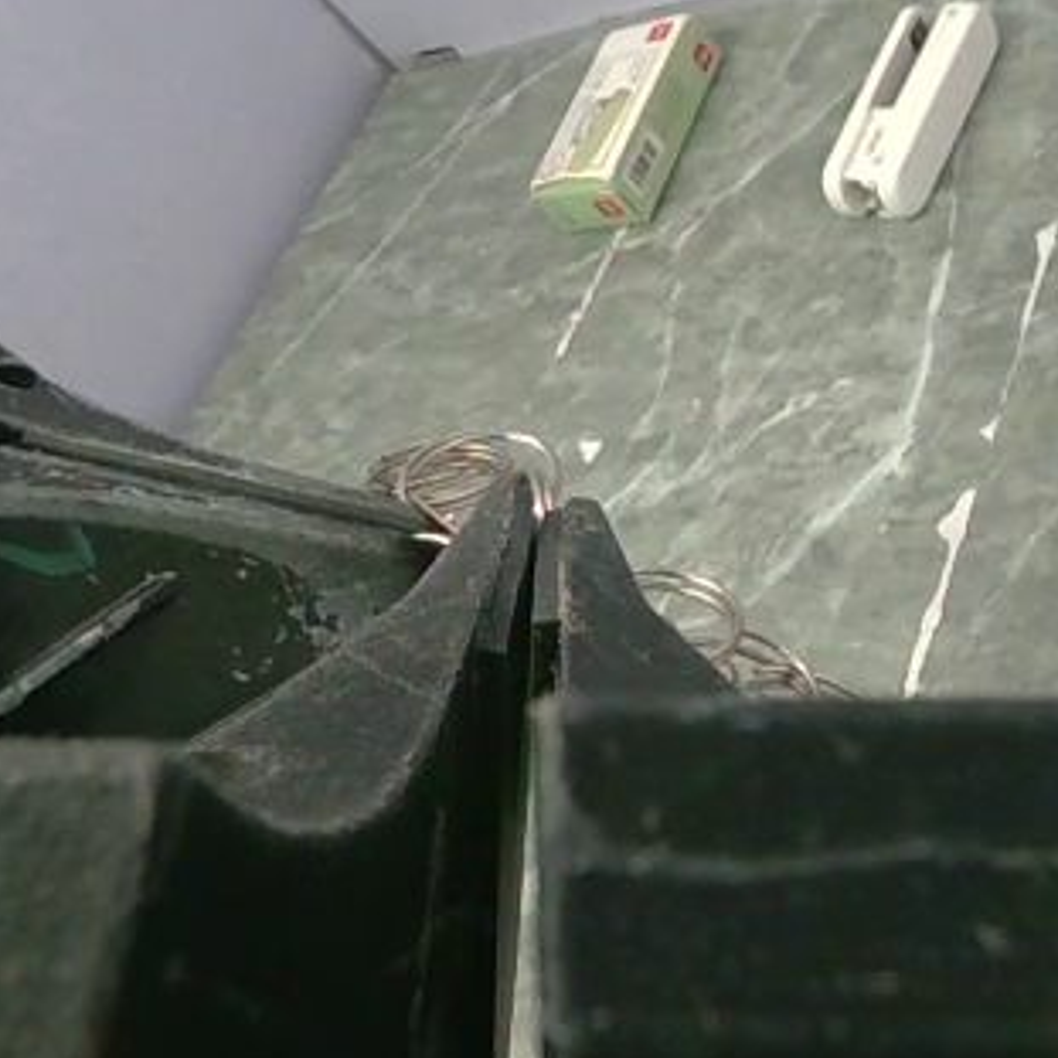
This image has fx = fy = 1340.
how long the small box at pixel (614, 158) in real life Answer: 4.6 inches
